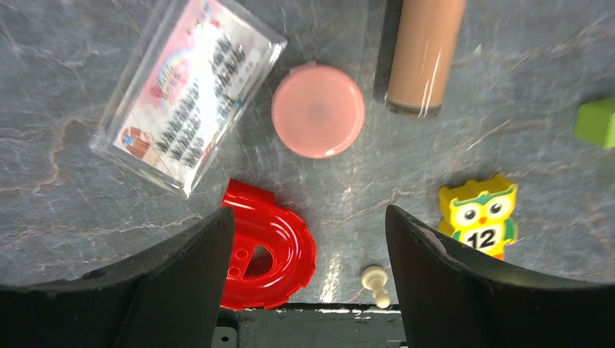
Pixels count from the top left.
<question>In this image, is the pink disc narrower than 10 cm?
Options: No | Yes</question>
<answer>Yes</answer>
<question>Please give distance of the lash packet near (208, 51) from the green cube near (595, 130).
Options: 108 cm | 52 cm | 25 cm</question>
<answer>25 cm</answer>
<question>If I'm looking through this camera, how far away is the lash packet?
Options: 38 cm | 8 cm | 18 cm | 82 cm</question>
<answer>18 cm</answer>
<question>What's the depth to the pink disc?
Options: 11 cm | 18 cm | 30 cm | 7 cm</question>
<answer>18 cm</answer>
